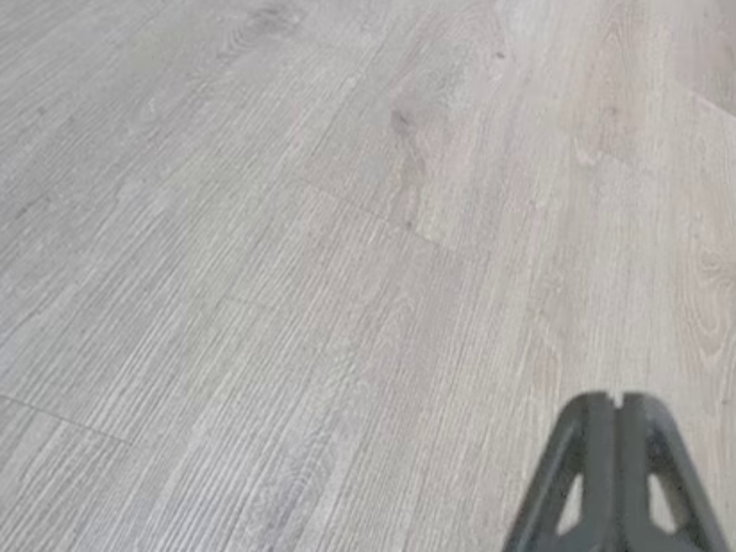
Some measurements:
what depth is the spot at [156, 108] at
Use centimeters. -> That's 82.7 cm.
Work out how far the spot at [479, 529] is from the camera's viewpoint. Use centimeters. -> Looks like 62.8 cm.
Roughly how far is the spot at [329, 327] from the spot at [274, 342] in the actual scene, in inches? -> approx 1.8 in
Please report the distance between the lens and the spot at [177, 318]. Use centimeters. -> The depth is 68.4 cm.
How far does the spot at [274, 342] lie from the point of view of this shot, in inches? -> Its depth is about 27.4 in.
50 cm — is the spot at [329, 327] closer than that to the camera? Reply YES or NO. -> NO
